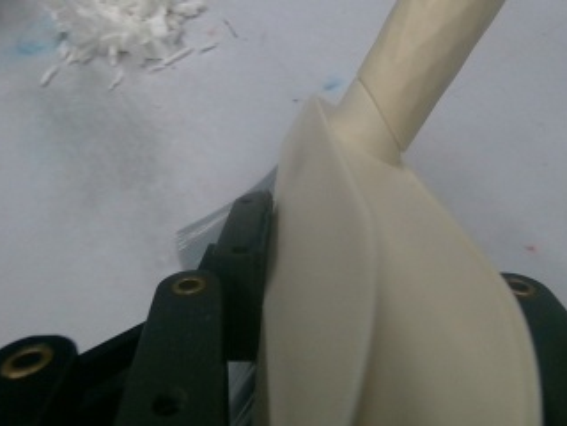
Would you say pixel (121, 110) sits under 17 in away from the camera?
Yes
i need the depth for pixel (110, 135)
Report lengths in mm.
220 mm
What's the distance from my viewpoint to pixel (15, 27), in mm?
287 mm
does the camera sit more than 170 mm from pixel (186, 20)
Yes
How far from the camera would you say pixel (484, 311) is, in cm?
6.4 cm
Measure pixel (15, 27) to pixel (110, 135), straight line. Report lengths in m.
0.151 m
